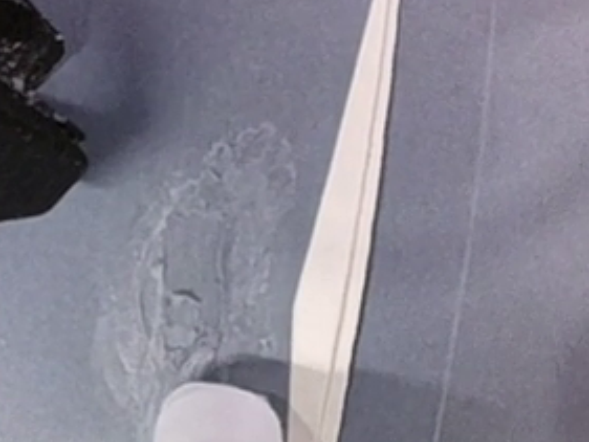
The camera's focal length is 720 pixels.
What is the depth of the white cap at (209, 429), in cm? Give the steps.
Physical size ≈ 1.9 cm
Opposite edges: (156, 429), (279, 429)
Size in the image = 279 - 156 = 123 px
Distance = focal length * physical size / size in the image = 720 * 1.9 / 123 = 11.1 cm
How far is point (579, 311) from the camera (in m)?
0.114
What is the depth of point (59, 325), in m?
0.127
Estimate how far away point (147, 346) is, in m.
0.124
